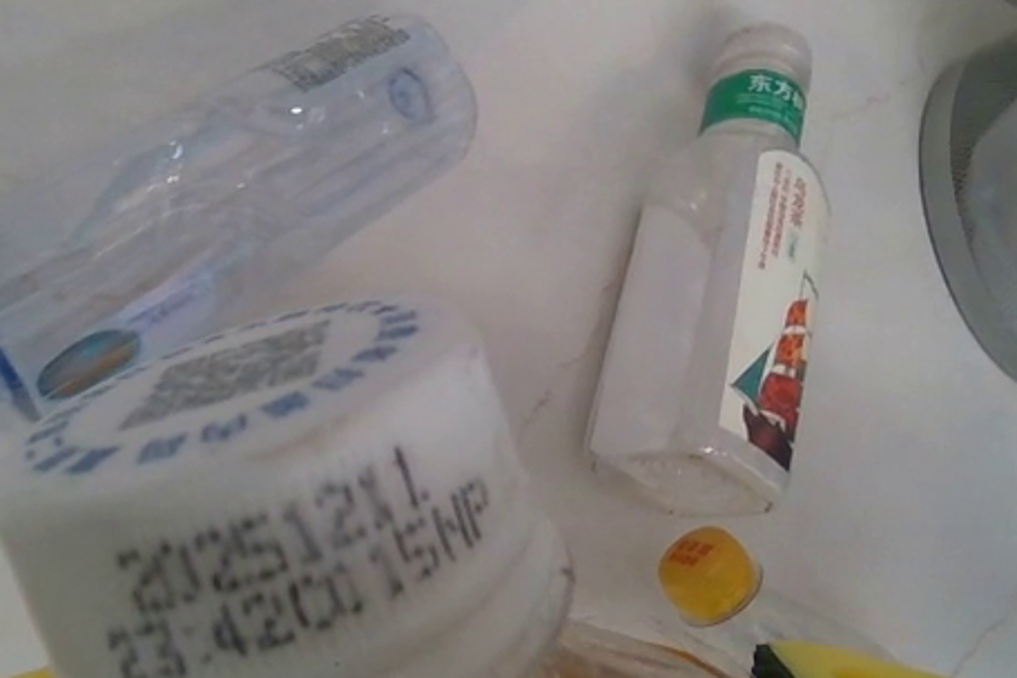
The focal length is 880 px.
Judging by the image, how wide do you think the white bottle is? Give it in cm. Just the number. 6.6
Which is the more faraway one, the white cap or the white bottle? white bottle
